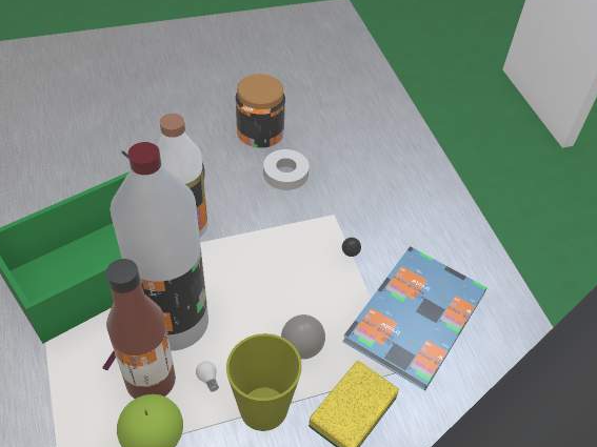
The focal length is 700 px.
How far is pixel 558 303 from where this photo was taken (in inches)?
80.02

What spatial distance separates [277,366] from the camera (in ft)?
2.75

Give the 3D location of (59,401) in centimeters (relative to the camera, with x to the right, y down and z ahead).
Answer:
(-28.5, 21.3, 86.1)

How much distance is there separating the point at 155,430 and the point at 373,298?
13.26 inches

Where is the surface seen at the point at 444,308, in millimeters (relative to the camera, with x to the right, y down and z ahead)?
(201, 117, 947)

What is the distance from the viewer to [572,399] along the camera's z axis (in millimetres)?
221

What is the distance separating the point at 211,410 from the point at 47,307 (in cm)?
23.3

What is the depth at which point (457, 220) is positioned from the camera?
1073mm

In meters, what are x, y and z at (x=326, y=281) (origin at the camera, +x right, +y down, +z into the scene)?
(0.040, 0.082, 0.987)

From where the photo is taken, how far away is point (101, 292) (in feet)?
3.00

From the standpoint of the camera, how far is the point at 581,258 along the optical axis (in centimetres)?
214.6

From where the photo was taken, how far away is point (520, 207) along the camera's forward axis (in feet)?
7.45

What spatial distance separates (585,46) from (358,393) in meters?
1.80

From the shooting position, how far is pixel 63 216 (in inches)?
38.09

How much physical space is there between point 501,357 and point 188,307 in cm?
41.7

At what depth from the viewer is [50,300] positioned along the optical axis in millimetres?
863
